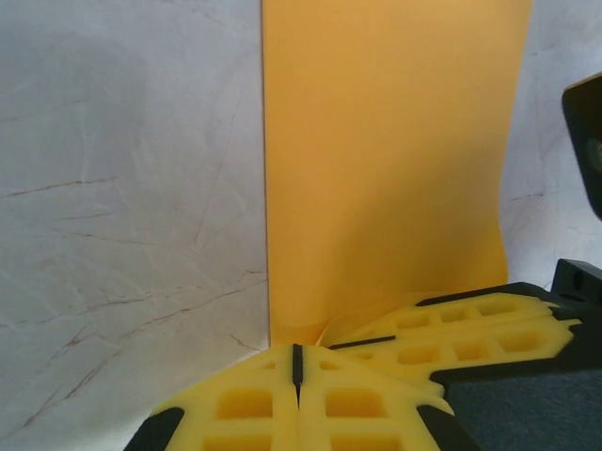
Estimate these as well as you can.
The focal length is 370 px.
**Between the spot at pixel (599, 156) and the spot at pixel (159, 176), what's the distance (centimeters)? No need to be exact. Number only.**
11

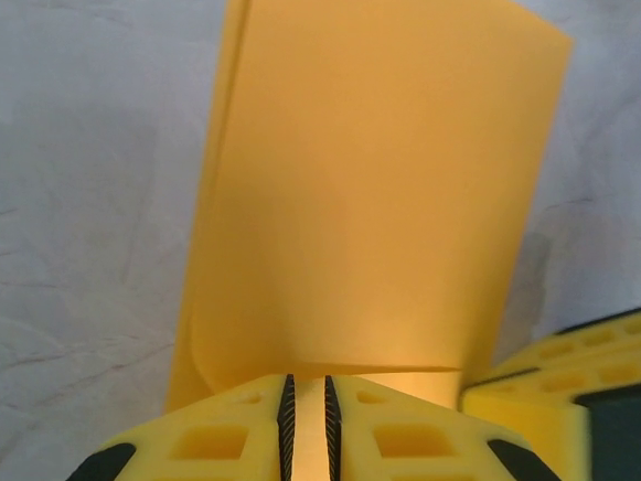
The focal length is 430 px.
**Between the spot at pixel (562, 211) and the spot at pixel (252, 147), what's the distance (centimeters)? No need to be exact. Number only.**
11

